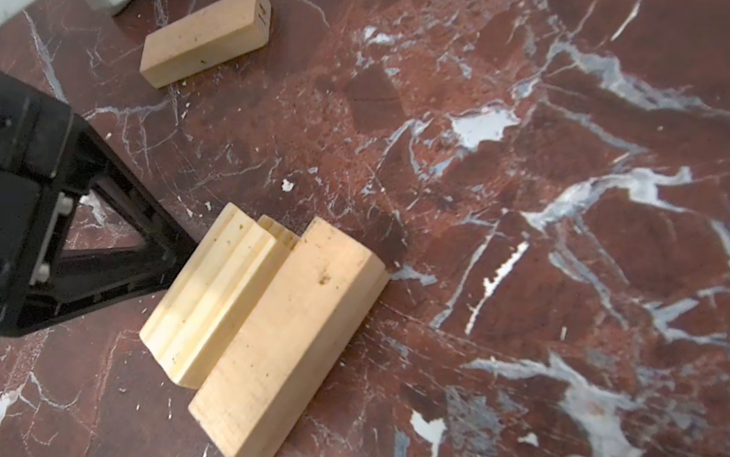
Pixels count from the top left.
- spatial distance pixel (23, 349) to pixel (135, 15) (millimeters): 210
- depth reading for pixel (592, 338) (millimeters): 148
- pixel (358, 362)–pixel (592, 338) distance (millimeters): 70
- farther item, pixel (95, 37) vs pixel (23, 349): pixel (95, 37)
